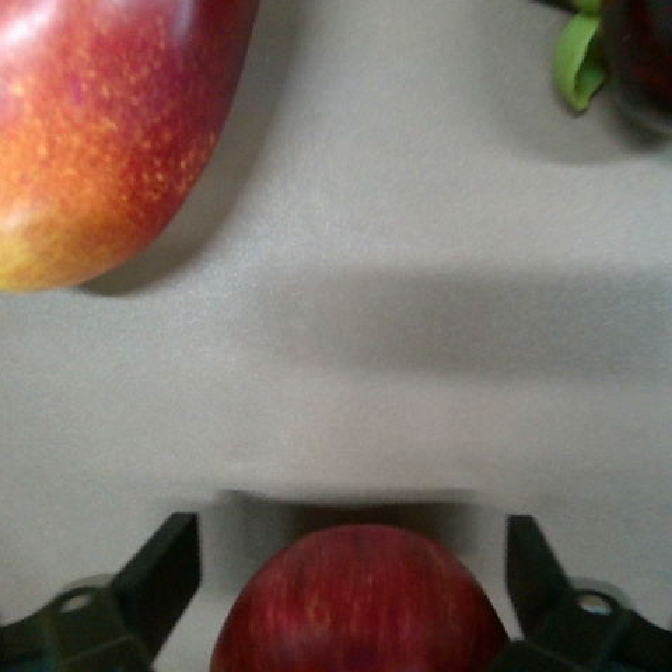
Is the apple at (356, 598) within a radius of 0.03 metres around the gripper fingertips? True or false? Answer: False
